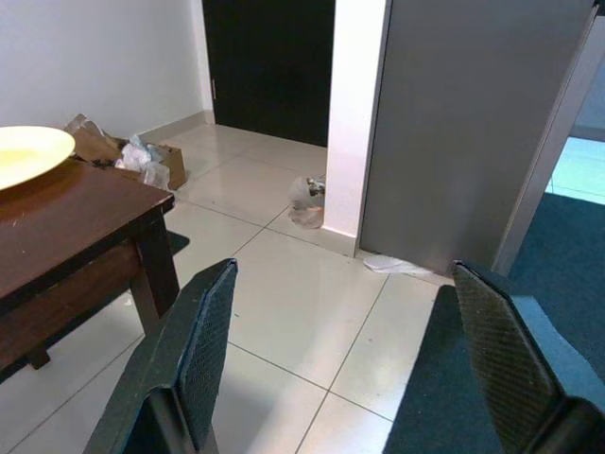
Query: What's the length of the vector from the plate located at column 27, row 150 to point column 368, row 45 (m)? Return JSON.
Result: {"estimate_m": 0.823}
